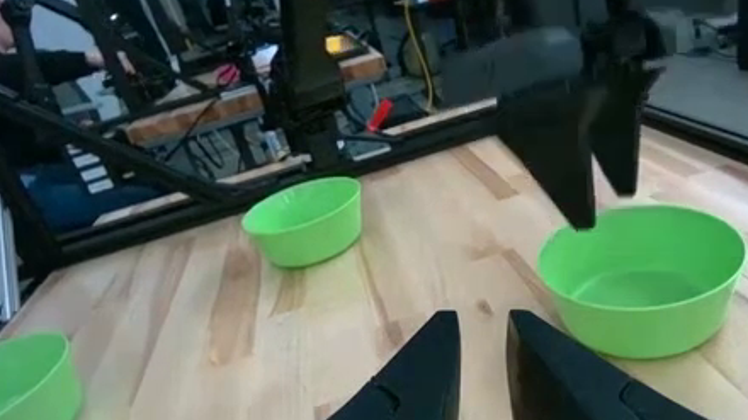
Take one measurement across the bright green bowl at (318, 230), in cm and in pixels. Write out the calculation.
Real size ≈ 10.0 cm
Edges: (254, 241), (359, 206)
Size in the image = √((359 − 254)² + (241 − 206)²) = 111 px
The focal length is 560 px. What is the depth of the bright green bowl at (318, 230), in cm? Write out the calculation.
Depth = focal length × real size ÷ size in the image = 560 × 10.0 ÷ 111 = 50.5 cm
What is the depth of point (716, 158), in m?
0.518
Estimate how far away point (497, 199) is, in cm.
55.7
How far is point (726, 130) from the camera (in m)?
0.533
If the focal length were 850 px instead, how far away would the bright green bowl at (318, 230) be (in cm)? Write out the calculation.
Depth = focal length × real size ÷ size in the image = 850 × 10.0 ÷ 111 = 76.6 cm
